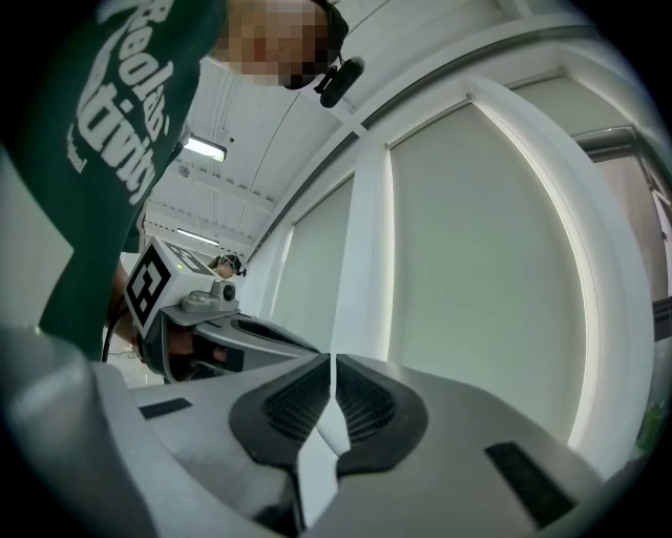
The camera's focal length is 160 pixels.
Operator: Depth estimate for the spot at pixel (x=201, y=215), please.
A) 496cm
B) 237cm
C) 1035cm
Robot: B)
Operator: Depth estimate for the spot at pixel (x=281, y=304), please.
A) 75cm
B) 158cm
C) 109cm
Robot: B)
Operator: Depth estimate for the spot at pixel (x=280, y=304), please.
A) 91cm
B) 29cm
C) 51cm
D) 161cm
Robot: D)
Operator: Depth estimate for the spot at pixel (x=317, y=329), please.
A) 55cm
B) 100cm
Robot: B)
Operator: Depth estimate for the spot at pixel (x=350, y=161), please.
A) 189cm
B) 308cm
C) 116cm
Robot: C)
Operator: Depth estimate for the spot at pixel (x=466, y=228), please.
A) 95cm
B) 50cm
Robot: B)
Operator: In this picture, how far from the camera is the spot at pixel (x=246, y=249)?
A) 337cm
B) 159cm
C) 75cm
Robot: A)
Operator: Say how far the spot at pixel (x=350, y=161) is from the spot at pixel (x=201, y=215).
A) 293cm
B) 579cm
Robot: A)
